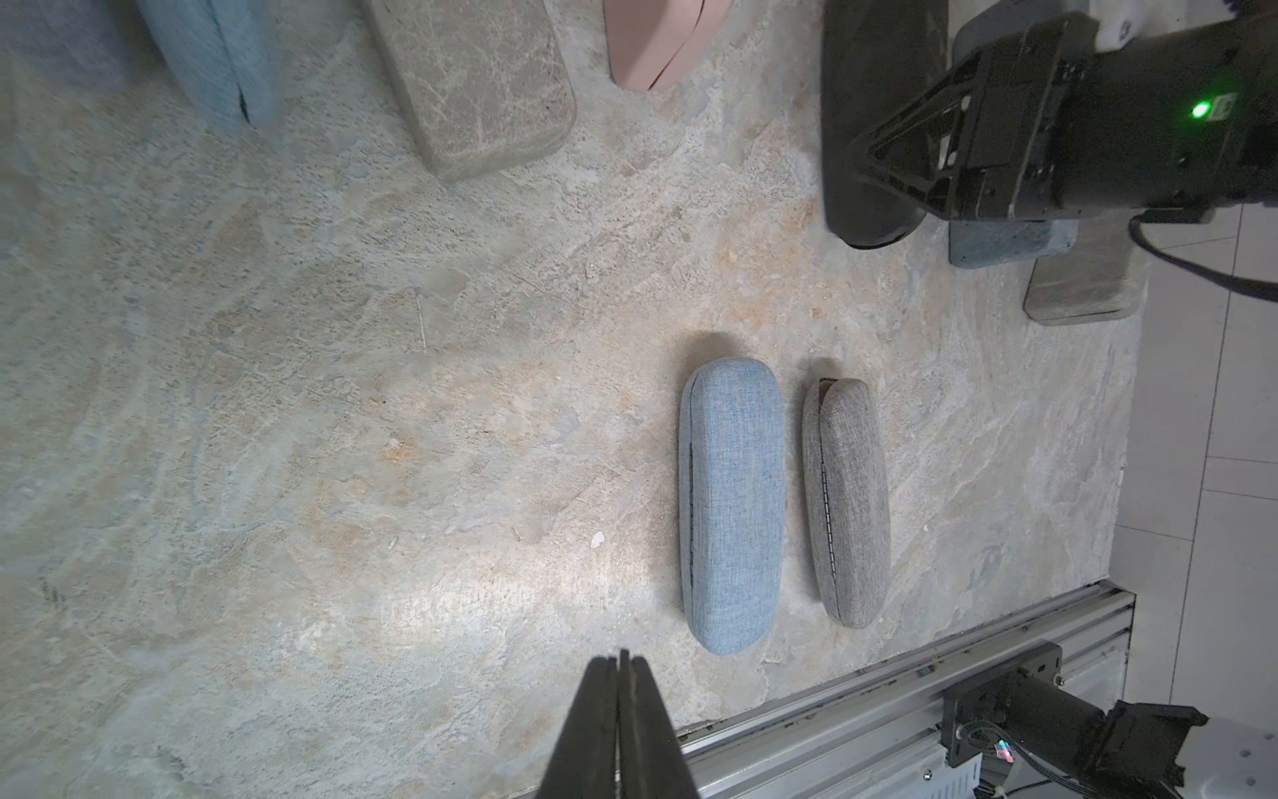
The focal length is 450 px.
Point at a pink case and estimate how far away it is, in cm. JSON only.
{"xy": [659, 31], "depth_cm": 18.2}
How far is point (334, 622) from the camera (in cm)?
19.4
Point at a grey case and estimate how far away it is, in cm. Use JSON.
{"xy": [845, 470], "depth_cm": 26.9}
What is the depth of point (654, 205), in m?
0.241
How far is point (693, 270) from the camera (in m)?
0.255
